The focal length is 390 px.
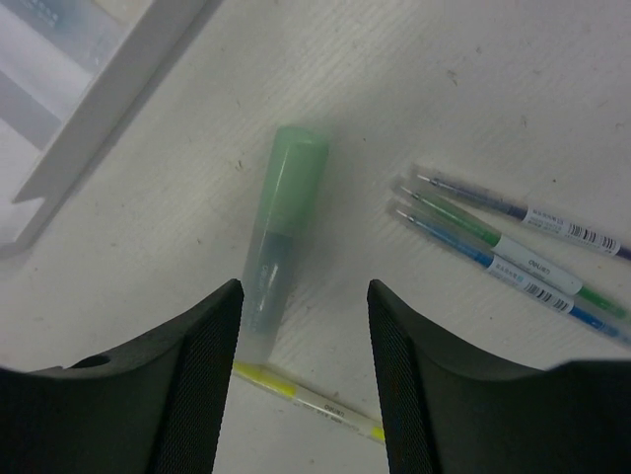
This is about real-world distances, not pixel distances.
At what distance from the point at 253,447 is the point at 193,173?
0.16 meters

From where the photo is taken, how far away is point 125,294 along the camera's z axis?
0.639 feet

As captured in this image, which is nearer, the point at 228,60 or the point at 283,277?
the point at 228,60

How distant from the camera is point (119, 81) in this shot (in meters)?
0.15

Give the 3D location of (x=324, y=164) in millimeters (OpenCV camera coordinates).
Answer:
(1, -33, 167)

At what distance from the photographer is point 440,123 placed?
6.63 inches

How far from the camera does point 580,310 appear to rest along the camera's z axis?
19.1cm

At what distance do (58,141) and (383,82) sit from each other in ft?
0.43

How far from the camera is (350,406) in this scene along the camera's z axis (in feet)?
0.70

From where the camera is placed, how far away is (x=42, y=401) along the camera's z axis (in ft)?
0.15

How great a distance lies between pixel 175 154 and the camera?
17.4 centimetres

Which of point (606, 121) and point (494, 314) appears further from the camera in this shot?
point (494, 314)

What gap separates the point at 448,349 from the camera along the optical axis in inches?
3.14

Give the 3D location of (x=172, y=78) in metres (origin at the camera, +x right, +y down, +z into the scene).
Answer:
(-0.065, -0.070, 0.164)

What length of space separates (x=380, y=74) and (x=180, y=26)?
8.4 cm

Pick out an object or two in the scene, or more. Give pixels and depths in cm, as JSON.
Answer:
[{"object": "thin pale yellow pen", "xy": [311, 399], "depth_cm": 21.1}, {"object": "mint green marker", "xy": [281, 231], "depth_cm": 17.1}]

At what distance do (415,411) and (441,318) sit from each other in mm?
140
